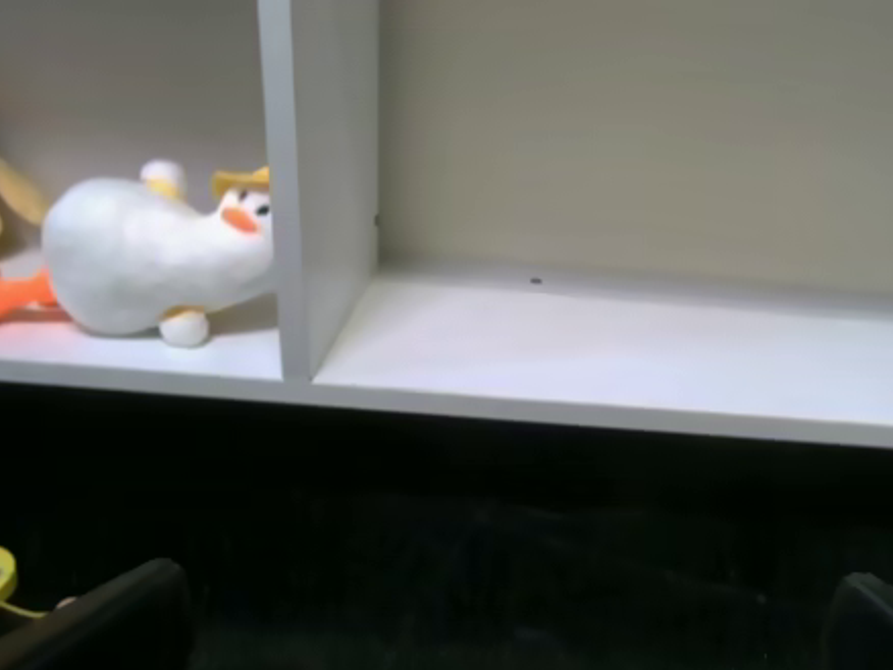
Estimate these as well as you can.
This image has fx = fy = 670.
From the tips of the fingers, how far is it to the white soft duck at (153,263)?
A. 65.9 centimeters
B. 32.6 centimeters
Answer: B. 32.6 centimeters
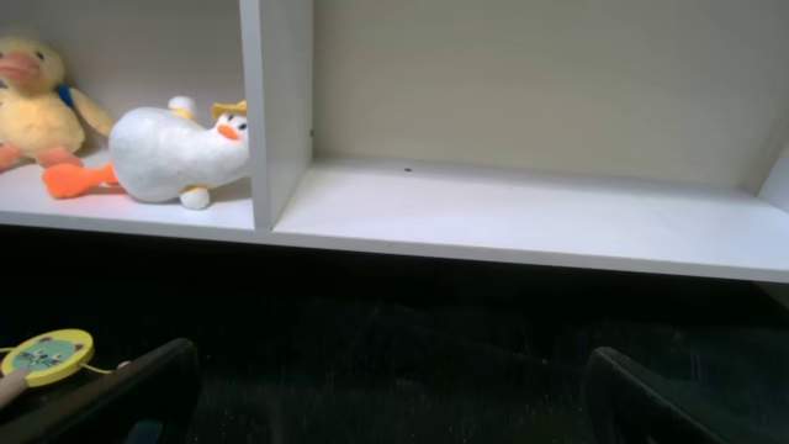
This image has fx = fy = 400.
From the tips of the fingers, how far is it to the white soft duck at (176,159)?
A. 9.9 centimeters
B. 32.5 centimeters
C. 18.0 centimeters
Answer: B. 32.5 centimeters
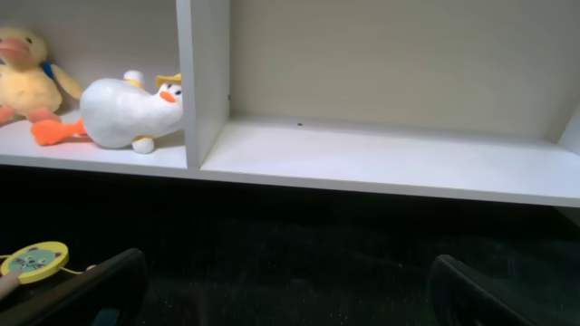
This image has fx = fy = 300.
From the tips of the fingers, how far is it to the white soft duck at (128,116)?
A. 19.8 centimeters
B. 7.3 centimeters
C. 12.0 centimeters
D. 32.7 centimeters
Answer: D. 32.7 centimeters
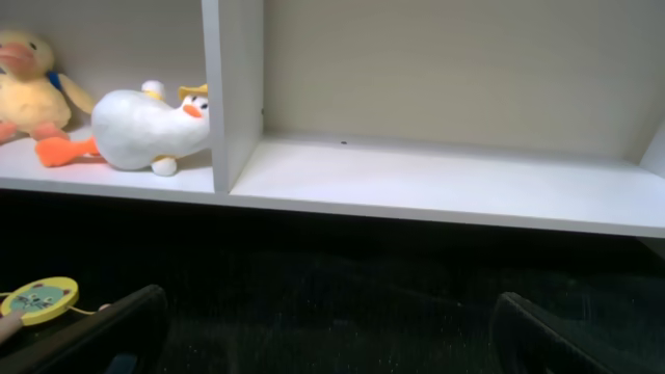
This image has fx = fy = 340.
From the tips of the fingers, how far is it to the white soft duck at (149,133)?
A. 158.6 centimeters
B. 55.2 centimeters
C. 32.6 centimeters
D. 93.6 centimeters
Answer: C. 32.6 centimeters
